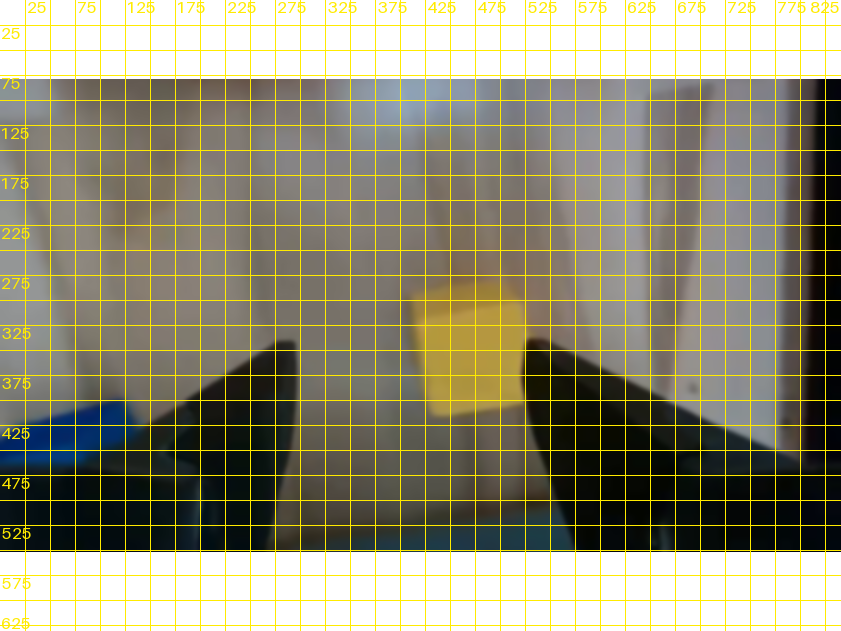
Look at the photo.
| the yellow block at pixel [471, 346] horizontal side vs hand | Right |
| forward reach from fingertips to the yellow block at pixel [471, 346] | 23 mm |
